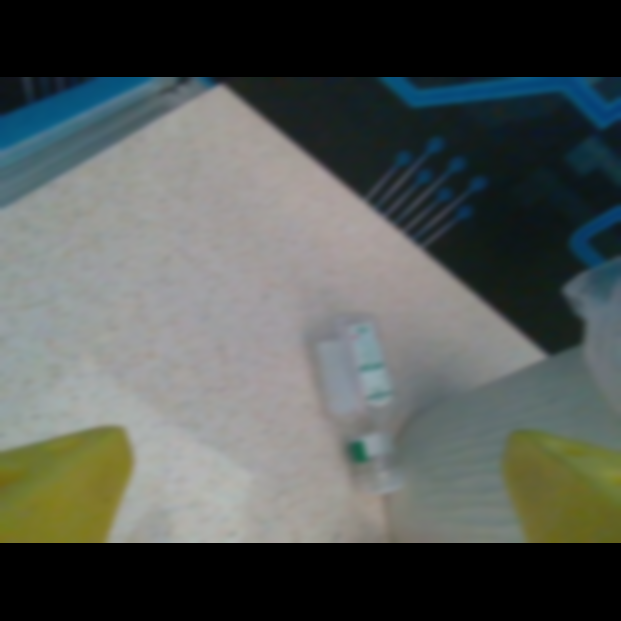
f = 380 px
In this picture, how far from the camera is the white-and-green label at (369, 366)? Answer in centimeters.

34.6 centimetres, roughly.

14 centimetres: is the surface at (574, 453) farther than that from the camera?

No

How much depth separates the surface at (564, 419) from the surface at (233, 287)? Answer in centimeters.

The surface at (233, 287) is farther by 14.7 centimetres.

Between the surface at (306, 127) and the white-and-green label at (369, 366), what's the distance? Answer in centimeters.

35.0 centimetres

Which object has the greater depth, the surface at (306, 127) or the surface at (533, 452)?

The surface at (306, 127), I'd say.

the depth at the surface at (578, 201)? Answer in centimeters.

44.2 centimetres or so.

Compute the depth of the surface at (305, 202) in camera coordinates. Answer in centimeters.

It's about 49.1 centimetres away.

